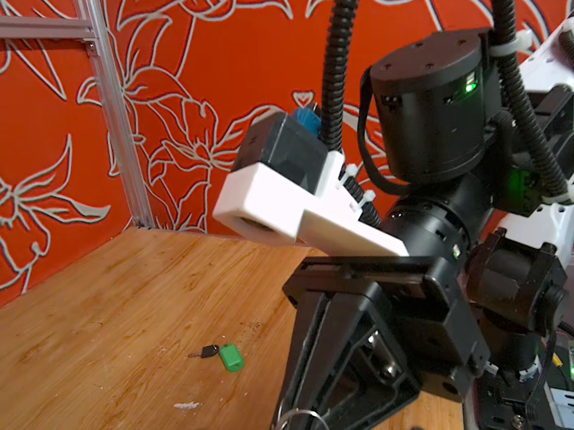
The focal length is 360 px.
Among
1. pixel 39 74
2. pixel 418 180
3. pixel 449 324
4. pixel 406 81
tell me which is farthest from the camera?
pixel 39 74

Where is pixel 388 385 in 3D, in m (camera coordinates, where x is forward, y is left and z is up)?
(0.170, -0.051, -0.079)

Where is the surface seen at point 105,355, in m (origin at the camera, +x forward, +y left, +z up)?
(0.488, 0.245, -0.180)

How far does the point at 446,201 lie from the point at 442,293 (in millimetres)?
76

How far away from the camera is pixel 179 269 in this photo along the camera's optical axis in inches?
26.94

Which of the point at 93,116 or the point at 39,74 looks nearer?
the point at 39,74

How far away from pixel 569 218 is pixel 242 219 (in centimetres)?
36.6

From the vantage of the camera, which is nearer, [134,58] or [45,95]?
[45,95]

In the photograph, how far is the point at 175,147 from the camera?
0.864m

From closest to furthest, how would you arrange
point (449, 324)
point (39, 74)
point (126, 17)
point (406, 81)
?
point (449, 324) < point (406, 81) < point (39, 74) < point (126, 17)

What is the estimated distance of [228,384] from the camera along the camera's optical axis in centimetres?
42.1

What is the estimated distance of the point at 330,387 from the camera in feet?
0.511

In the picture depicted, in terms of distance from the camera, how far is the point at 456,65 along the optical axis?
0.580 feet

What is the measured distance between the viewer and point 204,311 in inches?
21.95

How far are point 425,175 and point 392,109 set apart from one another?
0.040m

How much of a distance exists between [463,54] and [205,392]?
0.401m

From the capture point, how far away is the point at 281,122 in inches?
5.82

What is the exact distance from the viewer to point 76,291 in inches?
25.29

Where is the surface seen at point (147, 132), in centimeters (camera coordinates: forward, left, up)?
(87.4, 32.4, 17.7)

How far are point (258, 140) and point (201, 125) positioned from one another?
712mm

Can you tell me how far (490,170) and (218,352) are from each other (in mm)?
384

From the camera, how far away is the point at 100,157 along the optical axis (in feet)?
2.781
